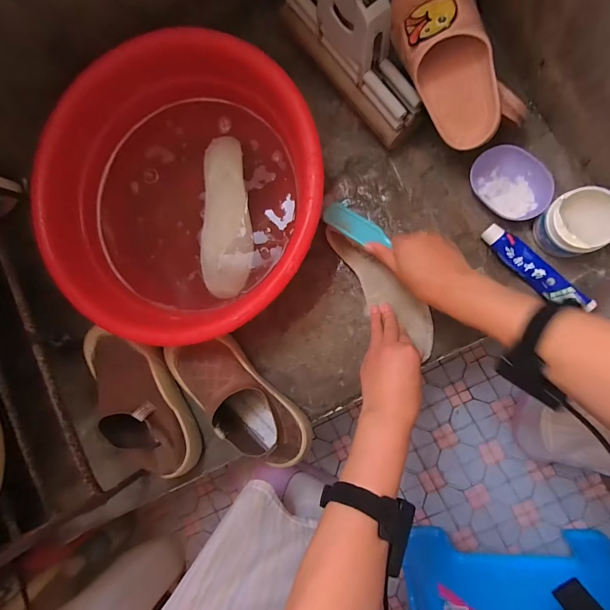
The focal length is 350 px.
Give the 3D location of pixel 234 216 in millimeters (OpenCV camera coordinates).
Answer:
(-103, -129, 514)

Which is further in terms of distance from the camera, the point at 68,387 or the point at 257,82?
the point at 68,387

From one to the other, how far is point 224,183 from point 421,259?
0.304m

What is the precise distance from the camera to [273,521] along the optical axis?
49.8cm

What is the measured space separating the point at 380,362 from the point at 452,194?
0.269 metres

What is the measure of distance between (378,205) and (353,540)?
0.424 meters

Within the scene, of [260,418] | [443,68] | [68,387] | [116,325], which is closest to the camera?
[443,68]

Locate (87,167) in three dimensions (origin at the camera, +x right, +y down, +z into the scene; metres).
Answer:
(-0.319, -0.201, 0.514)

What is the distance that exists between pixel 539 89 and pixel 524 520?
70.0cm

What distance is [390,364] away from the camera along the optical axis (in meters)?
0.425

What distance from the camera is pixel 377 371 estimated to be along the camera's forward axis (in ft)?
1.396

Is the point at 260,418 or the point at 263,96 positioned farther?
the point at 260,418

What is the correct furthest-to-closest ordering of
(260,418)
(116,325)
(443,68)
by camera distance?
(260,418)
(116,325)
(443,68)

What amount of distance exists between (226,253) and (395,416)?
321 millimetres

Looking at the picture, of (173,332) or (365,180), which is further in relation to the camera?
(365,180)

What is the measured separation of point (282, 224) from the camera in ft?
1.680

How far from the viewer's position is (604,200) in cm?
41.4

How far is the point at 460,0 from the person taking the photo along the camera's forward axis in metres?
0.384

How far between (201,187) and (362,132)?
0.848 ft

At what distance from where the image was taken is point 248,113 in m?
0.516

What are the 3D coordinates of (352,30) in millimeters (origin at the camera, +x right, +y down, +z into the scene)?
(58, -338, 432)

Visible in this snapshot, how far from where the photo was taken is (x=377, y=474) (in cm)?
34.6

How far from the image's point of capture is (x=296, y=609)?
271mm
